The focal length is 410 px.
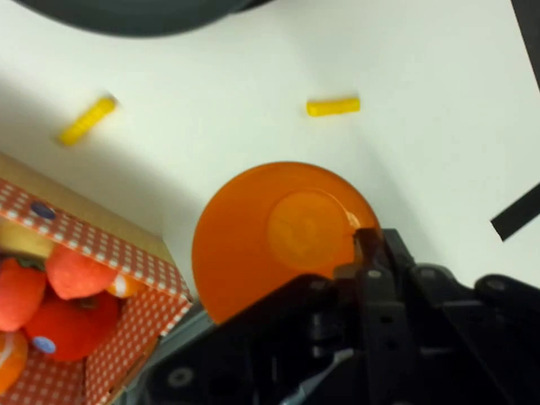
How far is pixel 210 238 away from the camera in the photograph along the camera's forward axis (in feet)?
0.61

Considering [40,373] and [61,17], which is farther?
[40,373]

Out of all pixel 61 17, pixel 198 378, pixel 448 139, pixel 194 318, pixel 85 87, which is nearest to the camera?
pixel 198 378

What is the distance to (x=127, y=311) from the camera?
1.343ft

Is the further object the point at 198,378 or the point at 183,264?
the point at 183,264

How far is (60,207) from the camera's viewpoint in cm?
34.9

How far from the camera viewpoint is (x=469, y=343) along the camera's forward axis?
87 millimetres

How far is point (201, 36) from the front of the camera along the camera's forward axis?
346 millimetres

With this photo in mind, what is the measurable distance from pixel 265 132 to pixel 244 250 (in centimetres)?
22.5

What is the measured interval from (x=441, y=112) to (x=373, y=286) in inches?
14.03

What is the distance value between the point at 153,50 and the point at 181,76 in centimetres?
2.9

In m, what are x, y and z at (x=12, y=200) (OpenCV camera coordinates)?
(-0.181, -0.001, 0.305)

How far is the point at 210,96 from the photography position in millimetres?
372

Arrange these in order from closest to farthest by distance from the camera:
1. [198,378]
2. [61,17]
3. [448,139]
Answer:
1. [198,378]
2. [61,17]
3. [448,139]

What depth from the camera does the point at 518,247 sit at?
0.54 meters

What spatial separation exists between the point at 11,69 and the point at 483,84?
0.43 meters

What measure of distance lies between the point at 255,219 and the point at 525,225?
1.564 feet

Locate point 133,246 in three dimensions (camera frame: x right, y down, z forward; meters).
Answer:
(-0.120, 0.039, 0.373)

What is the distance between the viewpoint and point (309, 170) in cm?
18.4

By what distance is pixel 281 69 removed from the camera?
14.59 inches

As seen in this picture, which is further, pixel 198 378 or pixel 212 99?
pixel 212 99

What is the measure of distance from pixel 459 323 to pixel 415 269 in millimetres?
36

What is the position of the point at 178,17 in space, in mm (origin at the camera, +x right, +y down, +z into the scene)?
(-64, -130, 295)
